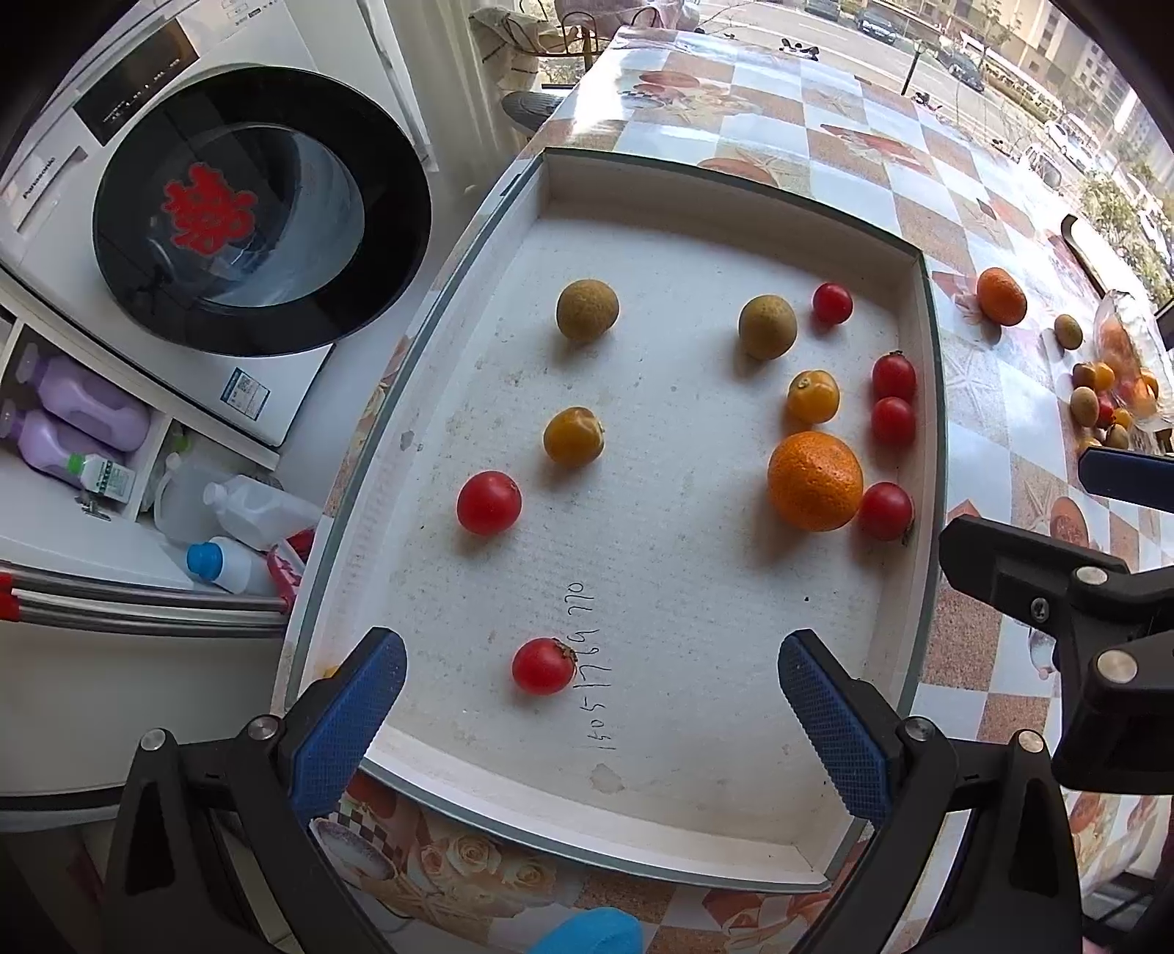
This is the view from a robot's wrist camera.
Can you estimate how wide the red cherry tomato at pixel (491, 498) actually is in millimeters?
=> Around 23 mm across.
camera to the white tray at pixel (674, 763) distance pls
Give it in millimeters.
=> Estimated at 145 mm.
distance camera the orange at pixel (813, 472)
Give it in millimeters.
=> It's roughly 138 mm from the lens.
